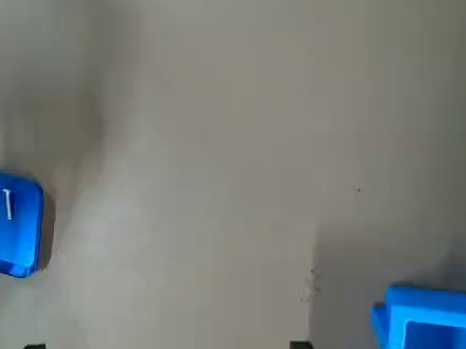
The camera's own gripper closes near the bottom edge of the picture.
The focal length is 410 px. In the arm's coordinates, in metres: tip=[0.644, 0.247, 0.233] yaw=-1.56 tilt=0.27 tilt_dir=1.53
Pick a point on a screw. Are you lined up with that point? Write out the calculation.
Screw: pixel (7, 204)
Going straight down, the gripper lands at: (254, 236)
Gap right in the image ≈ -0.255 m
Gap up in the image ≈ 0.027 m
Image right, in the arm's axes = (cos(yaw), sin(yaw)) = (cos(-1.56), sin(-1.56)) = (0.011, -1.000)
Image up, in the arm's axes = (-sin(yaw), cos(yaw)) = (1.000, 0.011)
Move = gap right * image right + gap up * image up = -0.255 * (0.011, -1.000) + 0.027 * (1.000, 0.011) = (0.024, 0.255) m
New position = tip + move = (0.644, 0.247) + (0.024, 0.255) = (0.668, 0.502) m
Distance to move = sqrt(0.024^2 + 0.255^2) = 0.256 m
Lined up (within 0.02 m)? 0.256 >= 0.02, so no
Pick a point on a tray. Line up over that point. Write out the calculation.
Tray: pixel (16, 240)
Going straight down, the gripper lands at: (254, 236)
Gap right in the image ≈ -0.251 m
Gap up in the image ≈ -0.012 m
Image right, in the arm's axes = (cos(yaw), sin(yaw)) = (cos(-1.56), sin(-1.56)) = (0.011, -1.000)
Image up, in the arm's axes = (-sin(yaw), cos(yaw)) = (1.000, 0.011)
Move = gap right * image right + gap up * image up = -0.251 * (0.011, -1.000) + (-0.012) * (1.000, 0.011) = (-0.015, 0.251) m
New position = tip + move = (0.644, 0.247) + (-0.015, 0.251) = (0.629, 0.498) m
Distance to move = sqrt((-0.015)^2 + 0.251^2) = 0.251 m
Already lined up (within 0.02 m)? 0.251 >= 0.02, so no
